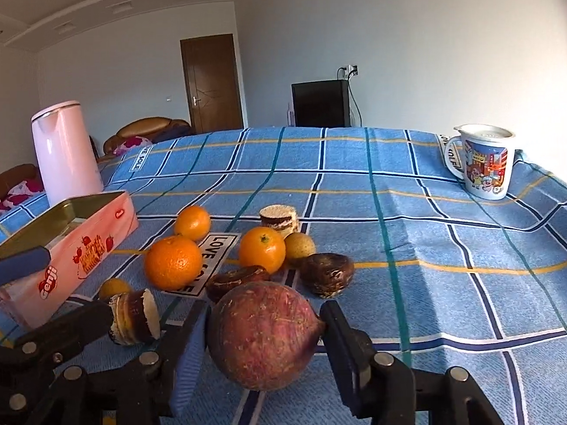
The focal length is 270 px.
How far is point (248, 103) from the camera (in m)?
3.95
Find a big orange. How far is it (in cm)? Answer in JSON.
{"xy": [191, 225], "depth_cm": 25.1}
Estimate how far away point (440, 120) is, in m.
0.99
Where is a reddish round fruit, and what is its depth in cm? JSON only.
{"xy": [264, 331], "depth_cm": 9.1}
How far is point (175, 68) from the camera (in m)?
3.48
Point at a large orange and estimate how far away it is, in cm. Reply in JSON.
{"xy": [174, 258], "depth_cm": 18.8}
